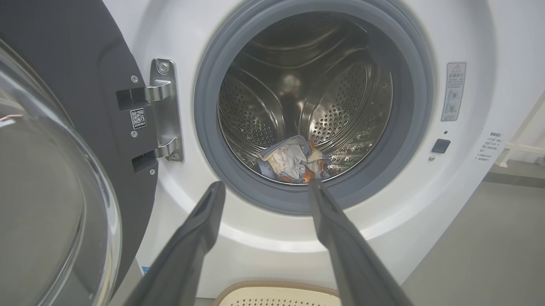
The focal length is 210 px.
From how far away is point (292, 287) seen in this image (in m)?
0.398

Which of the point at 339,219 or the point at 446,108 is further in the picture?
the point at 446,108

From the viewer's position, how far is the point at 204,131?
0.911ft

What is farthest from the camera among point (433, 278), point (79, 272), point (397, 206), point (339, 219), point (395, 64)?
point (433, 278)

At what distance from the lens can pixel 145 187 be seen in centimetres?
24.6

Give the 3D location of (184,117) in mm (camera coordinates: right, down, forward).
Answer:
(-113, -40, 268)

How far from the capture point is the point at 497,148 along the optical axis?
0.928 ft

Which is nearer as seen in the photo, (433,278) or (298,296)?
(298,296)

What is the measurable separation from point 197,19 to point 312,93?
1.330 ft

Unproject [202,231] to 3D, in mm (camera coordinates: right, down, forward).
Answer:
(-25, 30, 75)

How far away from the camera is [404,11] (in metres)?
0.216

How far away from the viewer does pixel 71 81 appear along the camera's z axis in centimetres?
14.3

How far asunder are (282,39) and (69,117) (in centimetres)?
43.7

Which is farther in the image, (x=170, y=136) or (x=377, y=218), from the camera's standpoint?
(x=377, y=218)

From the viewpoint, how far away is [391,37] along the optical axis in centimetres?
22.6

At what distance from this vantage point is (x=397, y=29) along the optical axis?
0.221m

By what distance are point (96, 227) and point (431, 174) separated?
424 millimetres

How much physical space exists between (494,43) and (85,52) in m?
0.396

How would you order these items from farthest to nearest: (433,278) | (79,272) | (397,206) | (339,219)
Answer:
1. (433,278)
2. (397,206)
3. (79,272)
4. (339,219)

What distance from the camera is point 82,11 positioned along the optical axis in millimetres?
137

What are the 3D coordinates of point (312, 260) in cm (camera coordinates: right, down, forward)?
(7.6, 21.3, 39.0)

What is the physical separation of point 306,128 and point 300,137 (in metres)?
0.181

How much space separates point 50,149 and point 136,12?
0.145 metres
